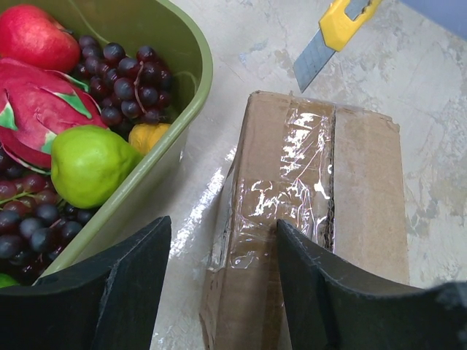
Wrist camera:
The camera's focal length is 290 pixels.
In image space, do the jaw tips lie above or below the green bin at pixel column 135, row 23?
below
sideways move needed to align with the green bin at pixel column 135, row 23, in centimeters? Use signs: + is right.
-9.5
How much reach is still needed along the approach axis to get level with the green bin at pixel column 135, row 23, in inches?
8.9
